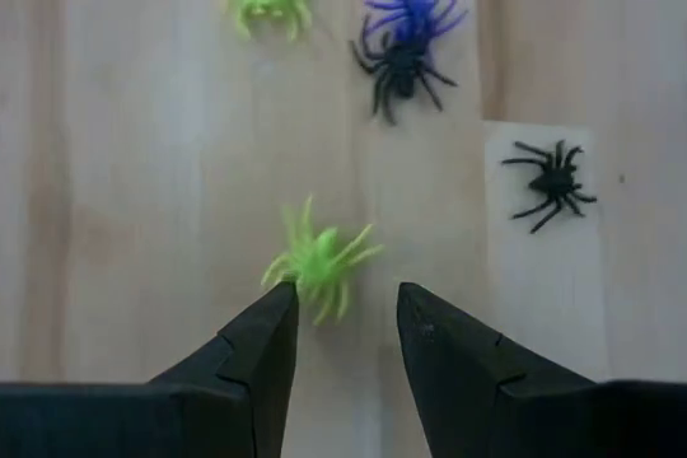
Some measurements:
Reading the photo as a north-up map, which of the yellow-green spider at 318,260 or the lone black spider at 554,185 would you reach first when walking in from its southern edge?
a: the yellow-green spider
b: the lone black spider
a
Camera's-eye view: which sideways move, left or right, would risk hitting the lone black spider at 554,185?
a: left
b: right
b
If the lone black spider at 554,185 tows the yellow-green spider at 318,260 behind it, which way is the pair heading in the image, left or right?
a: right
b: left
a
